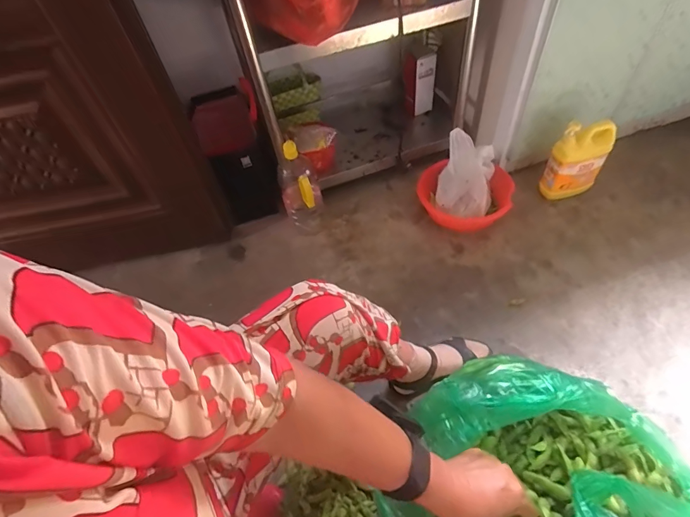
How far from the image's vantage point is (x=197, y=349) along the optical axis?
24.4 centimetres

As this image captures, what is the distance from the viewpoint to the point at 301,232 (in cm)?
115.5

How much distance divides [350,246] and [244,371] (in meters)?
0.87

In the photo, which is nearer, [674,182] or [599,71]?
[599,71]

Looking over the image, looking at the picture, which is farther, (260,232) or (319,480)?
(260,232)

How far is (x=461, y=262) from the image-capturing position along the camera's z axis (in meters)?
1.06

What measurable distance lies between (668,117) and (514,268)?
0.88m

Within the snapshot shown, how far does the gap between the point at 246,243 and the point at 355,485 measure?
72.2 centimetres

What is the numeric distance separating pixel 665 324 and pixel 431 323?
1.745 feet

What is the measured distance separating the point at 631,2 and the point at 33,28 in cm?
122.2

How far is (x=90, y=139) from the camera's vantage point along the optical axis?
2.808 feet

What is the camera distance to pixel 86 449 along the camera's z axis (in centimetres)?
17.9

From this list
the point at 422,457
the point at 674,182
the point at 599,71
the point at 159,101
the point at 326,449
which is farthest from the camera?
the point at 674,182

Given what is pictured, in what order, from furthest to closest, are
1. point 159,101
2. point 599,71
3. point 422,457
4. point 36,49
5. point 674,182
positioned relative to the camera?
1. point 674,182
2. point 599,71
3. point 159,101
4. point 36,49
5. point 422,457

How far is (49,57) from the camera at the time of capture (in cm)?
66.6

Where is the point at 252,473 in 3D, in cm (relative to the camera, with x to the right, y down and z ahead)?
(-10.4, 24.2, 44.1)

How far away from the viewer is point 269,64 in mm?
869

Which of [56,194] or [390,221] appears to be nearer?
[56,194]

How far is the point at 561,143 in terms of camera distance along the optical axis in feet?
3.31

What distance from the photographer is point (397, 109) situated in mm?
1294

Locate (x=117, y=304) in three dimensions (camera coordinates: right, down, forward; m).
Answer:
(-0.124, 0.026, 0.216)

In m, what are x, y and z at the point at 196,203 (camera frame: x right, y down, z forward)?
(-0.438, -0.163, 1.162)

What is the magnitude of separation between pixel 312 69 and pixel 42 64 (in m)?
0.76
